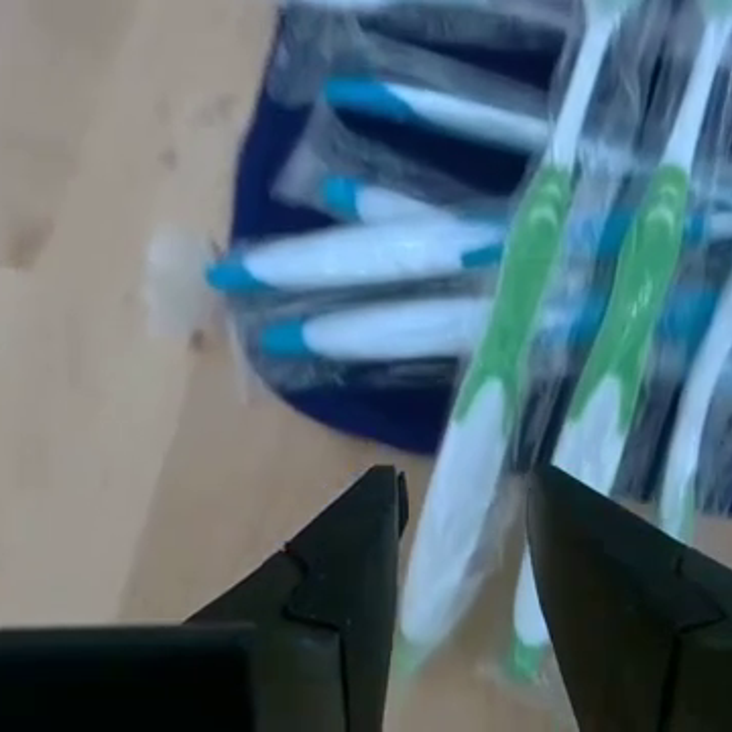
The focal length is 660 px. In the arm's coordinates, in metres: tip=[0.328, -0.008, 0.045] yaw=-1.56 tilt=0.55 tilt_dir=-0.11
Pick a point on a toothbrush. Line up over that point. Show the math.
Toothbrush: pixel (440, 592)
Where the gripper would land: (431, 491)
Error right in the picture ≈ 0.003 m
Error up in the picture ≈ -0.023 m
Picture right, in the arm's axes = (cos(yaw), sin(yaw)) = (cos(-1.56), sin(-1.56)) = (0.011, -1.000)
Picture up, in the arm's axes = (-sin(yaw), cos(yaw)) = (1.000, 0.011)
Move = error right × picture right + error up × picture up = 0.003 × (0.011, -1.000) + (-0.023) × (1.000, 0.011) = (-0.023, -0.003) m
Goal = tip + move = (0.328, -0.008) + (-0.023, -0.003) = (0.305, -0.011) m
Length of the move = √((-0.023)² + (-0.003)²) = 0.023 m
Lined up to begin with (within 0.02 m)? 0.023 ≥ 0.02, so no
